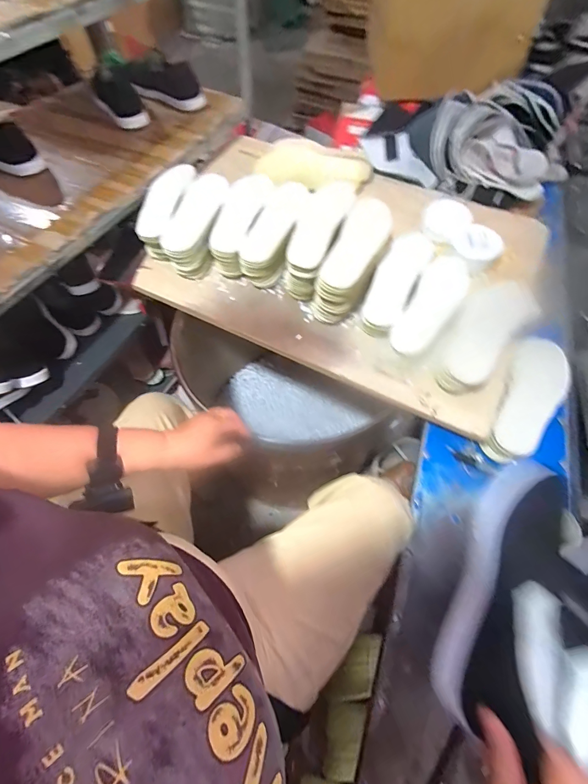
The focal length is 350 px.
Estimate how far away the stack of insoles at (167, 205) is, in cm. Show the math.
Opposite edges: (185, 163), (150, 255)
True size ≈ 22.6 cm
Size in pixels = √((185 - 150)² + (255 - 163)²) = 98 px
Depth = focal length · true size / size in pixels = 350 · 22.6 / 98 = 80.7 cm
